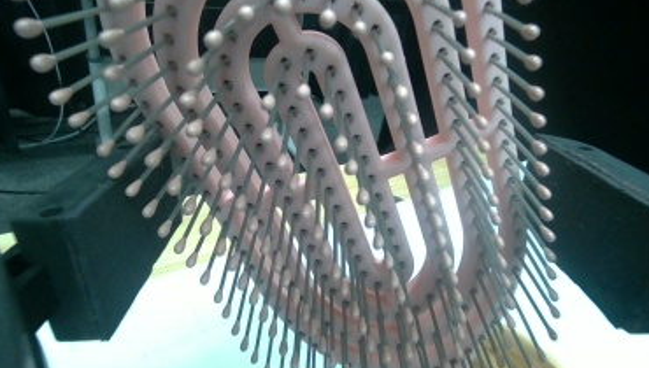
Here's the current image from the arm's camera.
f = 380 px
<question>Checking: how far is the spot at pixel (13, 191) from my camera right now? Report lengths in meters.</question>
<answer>1.24</answer>
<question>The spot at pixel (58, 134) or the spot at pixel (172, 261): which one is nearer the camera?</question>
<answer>spot at pixel (172, 261)</answer>
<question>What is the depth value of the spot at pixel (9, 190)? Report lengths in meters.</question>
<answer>1.24</answer>
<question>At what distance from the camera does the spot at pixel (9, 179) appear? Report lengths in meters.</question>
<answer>1.28</answer>
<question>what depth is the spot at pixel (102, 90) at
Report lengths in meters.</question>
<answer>1.35</answer>
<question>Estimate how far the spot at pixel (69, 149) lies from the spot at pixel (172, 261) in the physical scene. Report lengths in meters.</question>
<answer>1.49</answer>
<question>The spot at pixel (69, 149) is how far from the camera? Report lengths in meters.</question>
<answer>1.47</answer>
